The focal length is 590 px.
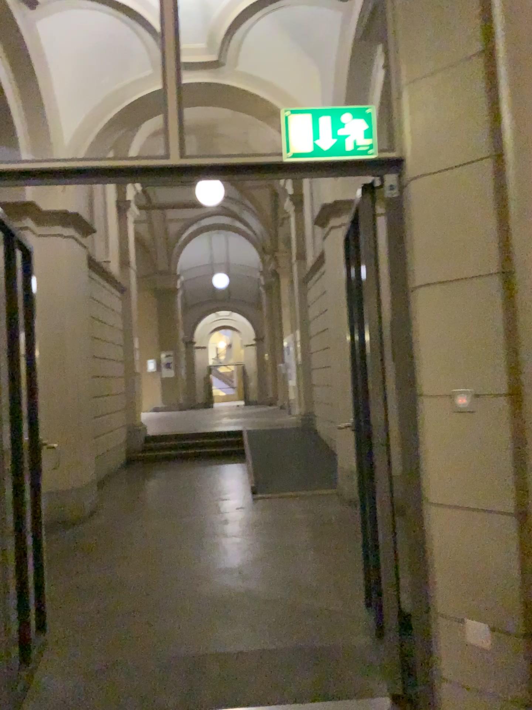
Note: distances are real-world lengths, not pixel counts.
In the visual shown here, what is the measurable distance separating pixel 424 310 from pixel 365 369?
60 centimetres

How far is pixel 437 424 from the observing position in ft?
7.09

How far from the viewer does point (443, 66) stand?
2.13 meters

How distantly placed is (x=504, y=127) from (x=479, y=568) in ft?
4.66

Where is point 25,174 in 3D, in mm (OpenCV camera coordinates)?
(-912, -655, 2250)

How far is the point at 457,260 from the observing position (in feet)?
6.86

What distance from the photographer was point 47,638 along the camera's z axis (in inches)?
119

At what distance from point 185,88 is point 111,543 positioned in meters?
3.60

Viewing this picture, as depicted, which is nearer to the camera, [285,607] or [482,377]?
[482,377]

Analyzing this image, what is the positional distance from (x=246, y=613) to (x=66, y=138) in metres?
2.57

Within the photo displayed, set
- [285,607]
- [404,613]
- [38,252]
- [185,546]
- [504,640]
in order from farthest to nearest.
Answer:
[185,546] → [38,252] → [285,607] → [404,613] → [504,640]

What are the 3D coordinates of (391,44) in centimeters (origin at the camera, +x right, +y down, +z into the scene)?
(50, -120, 235)

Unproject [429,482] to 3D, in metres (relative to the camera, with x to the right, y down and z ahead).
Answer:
(0.61, 0.50, 2.20)

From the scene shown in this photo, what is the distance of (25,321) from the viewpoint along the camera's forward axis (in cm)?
297

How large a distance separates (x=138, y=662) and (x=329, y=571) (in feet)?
4.90

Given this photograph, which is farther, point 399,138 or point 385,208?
point 385,208

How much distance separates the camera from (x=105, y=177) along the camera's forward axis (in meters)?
2.30

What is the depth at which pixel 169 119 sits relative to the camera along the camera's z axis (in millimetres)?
2316

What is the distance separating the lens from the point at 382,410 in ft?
8.84

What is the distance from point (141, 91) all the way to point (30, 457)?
1.69m

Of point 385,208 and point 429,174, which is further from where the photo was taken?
point 385,208

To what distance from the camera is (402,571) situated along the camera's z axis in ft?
7.66

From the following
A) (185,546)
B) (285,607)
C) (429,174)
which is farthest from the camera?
(185,546)
